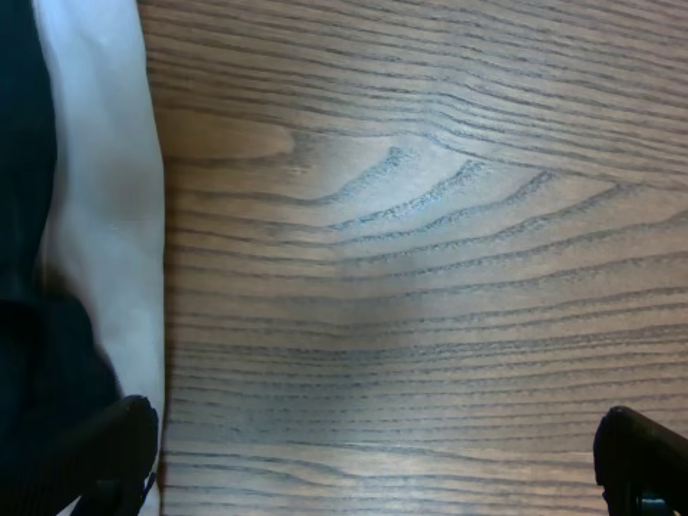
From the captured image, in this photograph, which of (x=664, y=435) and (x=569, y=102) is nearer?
(x=664, y=435)

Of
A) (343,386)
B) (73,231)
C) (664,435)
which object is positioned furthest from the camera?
(343,386)

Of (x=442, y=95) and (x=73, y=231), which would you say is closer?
(x=73, y=231)

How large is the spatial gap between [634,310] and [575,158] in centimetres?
7.2

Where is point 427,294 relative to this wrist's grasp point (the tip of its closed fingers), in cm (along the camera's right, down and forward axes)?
(2.7, -1.9, 8.8)

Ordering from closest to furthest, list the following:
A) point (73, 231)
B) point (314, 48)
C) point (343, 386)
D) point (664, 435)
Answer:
point (664, 435)
point (73, 231)
point (314, 48)
point (343, 386)

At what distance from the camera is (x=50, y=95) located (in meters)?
0.138

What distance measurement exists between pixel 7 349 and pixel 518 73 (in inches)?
7.55

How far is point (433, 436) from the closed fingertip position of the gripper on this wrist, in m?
0.111

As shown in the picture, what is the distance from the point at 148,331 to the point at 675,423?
0.228 meters

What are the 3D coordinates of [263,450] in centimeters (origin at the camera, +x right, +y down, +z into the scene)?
(-3.2, 7.7, 18.8)

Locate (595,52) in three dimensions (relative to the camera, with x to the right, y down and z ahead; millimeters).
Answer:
(98, -80, 173)

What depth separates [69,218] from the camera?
0.475 feet

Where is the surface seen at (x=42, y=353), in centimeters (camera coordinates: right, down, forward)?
(-9.1, 2.9, 14.7)

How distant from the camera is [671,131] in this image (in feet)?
0.592

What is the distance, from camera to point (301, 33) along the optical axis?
16.5 cm

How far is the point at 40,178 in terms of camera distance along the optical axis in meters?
0.138

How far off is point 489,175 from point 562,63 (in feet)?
0.169

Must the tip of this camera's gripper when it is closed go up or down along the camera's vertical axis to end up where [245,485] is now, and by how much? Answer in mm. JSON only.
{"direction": "down", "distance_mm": 57}

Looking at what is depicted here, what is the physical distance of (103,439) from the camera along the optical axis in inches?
3.18

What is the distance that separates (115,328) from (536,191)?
16.0cm

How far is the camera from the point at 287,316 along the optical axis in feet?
0.591

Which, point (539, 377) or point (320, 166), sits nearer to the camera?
point (320, 166)

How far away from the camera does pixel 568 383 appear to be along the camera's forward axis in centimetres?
19.4

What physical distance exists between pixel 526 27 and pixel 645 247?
0.337 feet

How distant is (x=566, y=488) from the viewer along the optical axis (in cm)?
20.2

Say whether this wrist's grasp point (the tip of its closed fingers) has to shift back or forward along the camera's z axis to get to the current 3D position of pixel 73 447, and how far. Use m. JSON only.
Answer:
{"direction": "back", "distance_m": 0.021}
